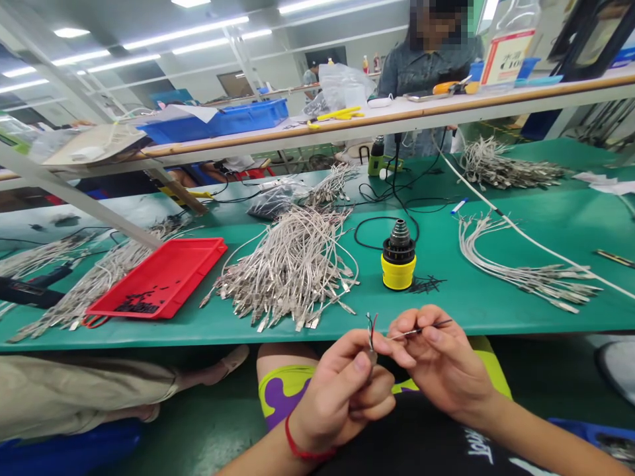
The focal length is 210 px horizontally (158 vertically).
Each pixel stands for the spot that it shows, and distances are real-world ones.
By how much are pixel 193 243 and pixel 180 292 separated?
0.28 metres

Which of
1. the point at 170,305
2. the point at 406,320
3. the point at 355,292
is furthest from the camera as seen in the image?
the point at 170,305

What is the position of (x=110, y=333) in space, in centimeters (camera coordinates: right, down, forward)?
(-58.5, 36.4, 67.3)

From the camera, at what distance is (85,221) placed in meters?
1.54

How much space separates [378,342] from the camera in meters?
0.18

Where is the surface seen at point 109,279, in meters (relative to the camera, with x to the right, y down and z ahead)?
(-0.728, 0.197, 0.836)

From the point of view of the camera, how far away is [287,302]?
1.796 feet

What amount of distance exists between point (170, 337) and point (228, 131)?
2.397 ft

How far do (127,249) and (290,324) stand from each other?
2.887 ft

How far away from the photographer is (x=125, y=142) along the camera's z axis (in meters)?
0.65

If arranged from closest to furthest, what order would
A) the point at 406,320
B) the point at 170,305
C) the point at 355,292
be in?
the point at 406,320
the point at 355,292
the point at 170,305

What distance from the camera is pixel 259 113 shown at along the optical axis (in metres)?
0.52

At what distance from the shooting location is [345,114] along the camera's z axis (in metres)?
0.47

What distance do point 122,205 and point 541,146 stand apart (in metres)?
2.45

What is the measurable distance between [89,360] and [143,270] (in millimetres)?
509

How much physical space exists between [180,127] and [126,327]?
749 millimetres

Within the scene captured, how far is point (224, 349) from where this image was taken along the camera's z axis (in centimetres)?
114.6

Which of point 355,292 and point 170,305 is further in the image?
point 170,305

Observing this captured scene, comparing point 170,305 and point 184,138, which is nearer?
point 184,138

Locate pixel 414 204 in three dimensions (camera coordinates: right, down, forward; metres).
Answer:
(0.420, -0.190, 0.845)

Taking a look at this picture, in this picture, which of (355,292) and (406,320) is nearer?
(406,320)

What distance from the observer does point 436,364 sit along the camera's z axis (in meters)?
0.21

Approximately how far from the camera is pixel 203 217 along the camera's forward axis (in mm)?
1133
